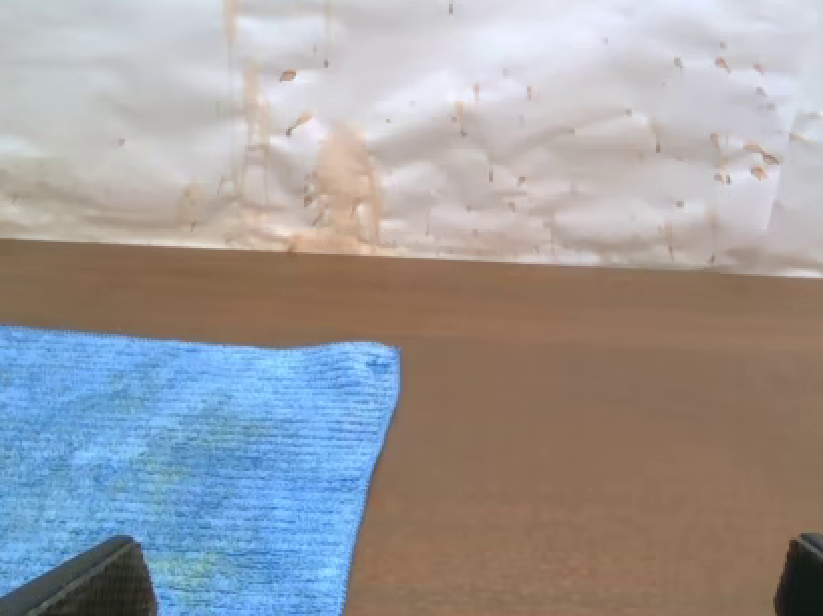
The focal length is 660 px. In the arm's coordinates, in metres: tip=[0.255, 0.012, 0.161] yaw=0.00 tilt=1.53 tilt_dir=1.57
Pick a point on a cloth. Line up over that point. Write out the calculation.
Cloth: at (85, 437)
Spot straight below the gripper: below the picture
Offset right in the picture ≈ -0.219 m
Offset up in the picture ≈ 0.222 m
Picture right, in the arm's axes = (cos(yaw), sin(yaw)) = (cos(0.00), sin(0.00)) = (1.000, 0.000)
Picture up, in the arm's axes = (-sin(yaw), cos(yaw)) = (0.000, 1.000)
Move = offset right × picture right + offset up × picture up = -0.219 × (1.000, 0.000) + 0.222 × (0.000, 1.000) = (-0.219, 0.222) m
Target = tip + move = (0.255, 0.012) + (-0.219, 0.222) = (0.036, 0.234) m
Length of the move = √((-0.219)² + 0.222²) = 0.312 m
Already lined up (within 0.02 m)? 0.312 ≥ 0.02, so no
